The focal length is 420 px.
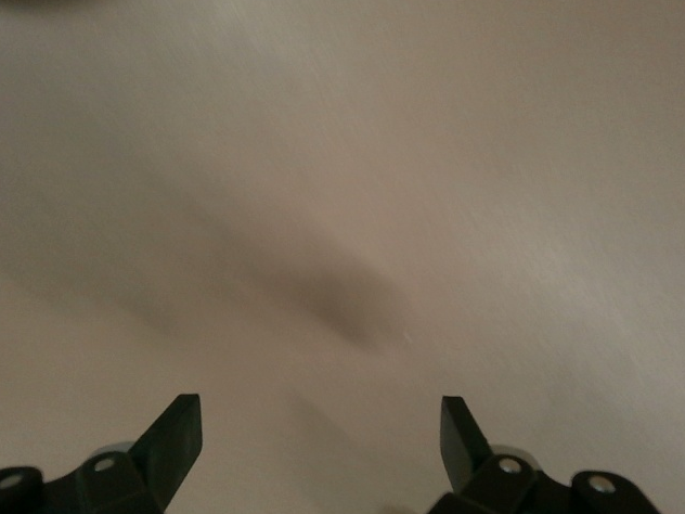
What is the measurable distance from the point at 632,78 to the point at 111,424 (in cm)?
30.1

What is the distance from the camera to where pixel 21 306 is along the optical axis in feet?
0.701

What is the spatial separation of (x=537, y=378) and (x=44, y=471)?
0.267m

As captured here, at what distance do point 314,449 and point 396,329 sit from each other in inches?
3.09

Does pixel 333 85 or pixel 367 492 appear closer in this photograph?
pixel 333 85

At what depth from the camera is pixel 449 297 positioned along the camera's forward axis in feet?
0.655

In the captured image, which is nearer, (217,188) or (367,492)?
(217,188)

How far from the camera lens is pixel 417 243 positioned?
0.642ft

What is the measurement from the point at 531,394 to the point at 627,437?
0.054 meters

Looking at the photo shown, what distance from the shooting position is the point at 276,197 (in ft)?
0.643

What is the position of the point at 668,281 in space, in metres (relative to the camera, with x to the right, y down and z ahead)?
(0.152, 0.011, 0.192)

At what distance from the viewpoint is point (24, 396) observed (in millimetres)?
223

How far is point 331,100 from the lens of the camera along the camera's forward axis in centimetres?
18.7

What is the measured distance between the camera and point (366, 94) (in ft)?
0.609

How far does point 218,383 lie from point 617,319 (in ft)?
0.651

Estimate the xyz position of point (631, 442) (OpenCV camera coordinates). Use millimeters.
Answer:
(146, 94, 207)

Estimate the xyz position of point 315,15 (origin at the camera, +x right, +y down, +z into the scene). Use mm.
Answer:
(-11, -104, 181)

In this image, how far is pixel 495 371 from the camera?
0.672ft

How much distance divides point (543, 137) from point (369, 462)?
7.10 inches

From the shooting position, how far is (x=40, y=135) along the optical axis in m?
0.197
